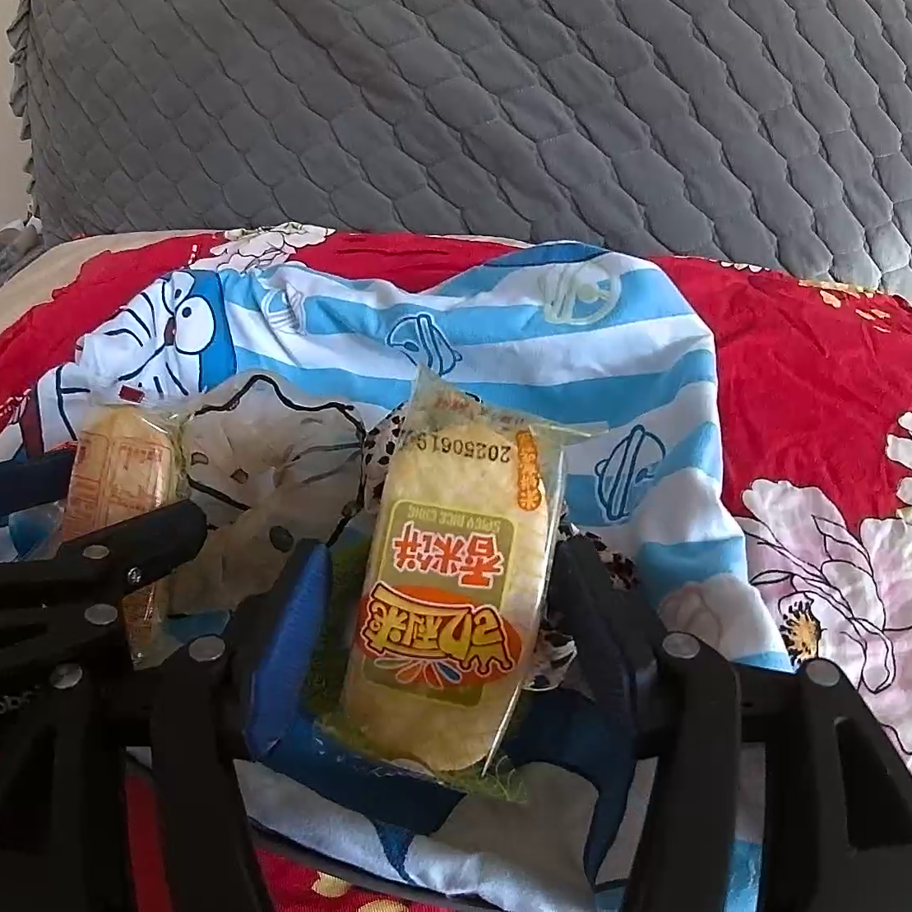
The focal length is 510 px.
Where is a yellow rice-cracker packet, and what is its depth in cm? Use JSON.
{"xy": [450, 613], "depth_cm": 10.1}
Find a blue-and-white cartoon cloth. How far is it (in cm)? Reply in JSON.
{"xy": [294, 360], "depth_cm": 26.3}
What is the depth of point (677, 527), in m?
0.130
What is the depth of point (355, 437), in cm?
18.8
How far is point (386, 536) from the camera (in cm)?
10.7
